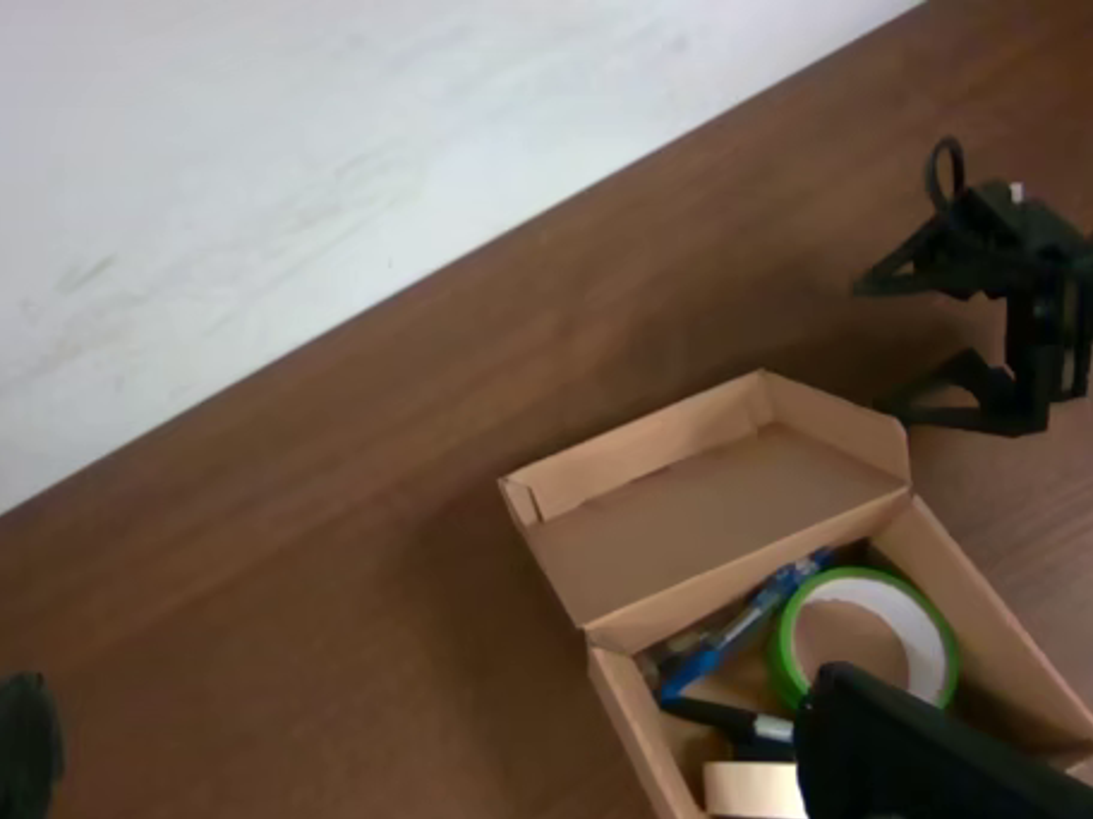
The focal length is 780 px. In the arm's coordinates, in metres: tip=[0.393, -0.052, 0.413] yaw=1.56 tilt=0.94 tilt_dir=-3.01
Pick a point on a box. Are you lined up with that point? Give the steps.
Box: at (753, 477)
Where the gripper would land if lowered straight down: (562, 805)
Gap right in the picture ≈ 0.133 m
Gap up in the picture ≈ 0.187 m
Picture right, in the arm's axes = (cos(yaw), sin(yaw)) = (cos(1.56), sin(1.56)) = (0.011, 1.000)
Picture up, in the arm's axes = (-sin(yaw), cos(yaw)) = (-1.000, 0.011)
Move = gap right × picture right + gap up × picture up = 0.133 × (0.011, 1.000) + 0.187 × (-1.000, 0.011) = (-0.186, 0.135) m
New position = tip + move = (0.393, -0.052) + (-0.186, 0.135) = (0.207, 0.083) m
Length of the move = √((-0.186)² + 0.135²) = 0.230 m
Lined up (within 0.02 m)? 0.230 ≥ 0.02, so no
